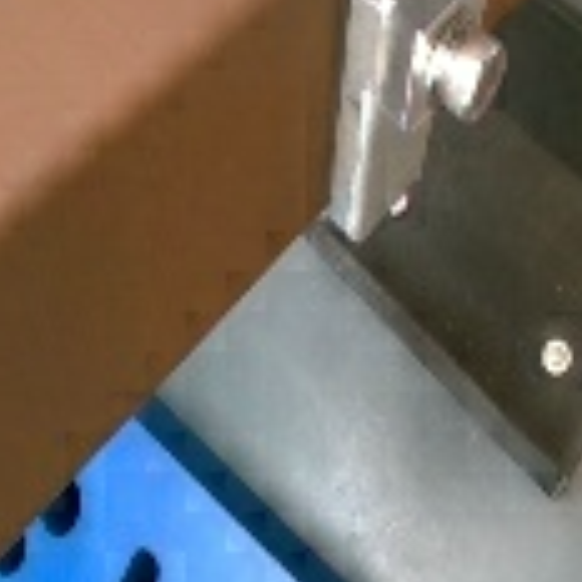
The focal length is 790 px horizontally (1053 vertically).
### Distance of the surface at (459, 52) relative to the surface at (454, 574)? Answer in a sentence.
That's roughly 8.3 in.

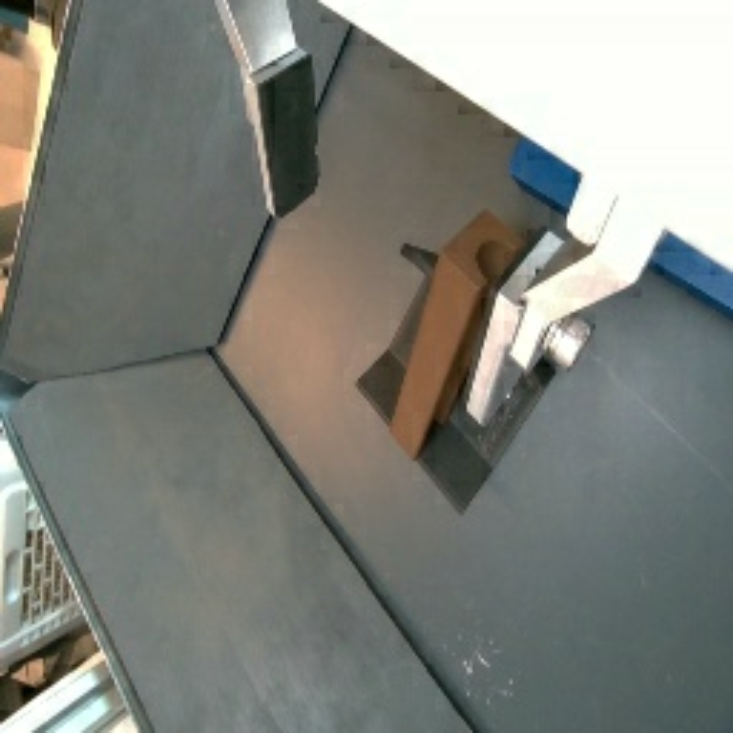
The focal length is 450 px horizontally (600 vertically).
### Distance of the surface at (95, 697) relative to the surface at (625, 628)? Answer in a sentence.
That's roughly 18.8 in.

